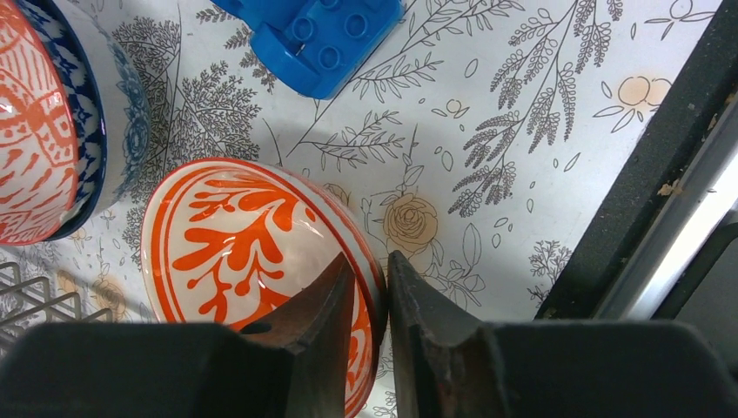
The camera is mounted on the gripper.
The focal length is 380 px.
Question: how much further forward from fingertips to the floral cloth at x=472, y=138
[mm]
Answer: 47 mm along the approach axis.

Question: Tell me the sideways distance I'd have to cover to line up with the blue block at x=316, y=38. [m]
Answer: Close to 0.022 m left.

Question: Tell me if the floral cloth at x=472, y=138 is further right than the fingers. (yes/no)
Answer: yes

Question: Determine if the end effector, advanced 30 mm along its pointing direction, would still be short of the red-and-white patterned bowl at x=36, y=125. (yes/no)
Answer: yes

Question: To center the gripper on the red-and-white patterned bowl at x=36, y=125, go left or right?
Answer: Left, I think.

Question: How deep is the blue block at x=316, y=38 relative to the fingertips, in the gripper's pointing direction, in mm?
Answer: 69 mm ahead.

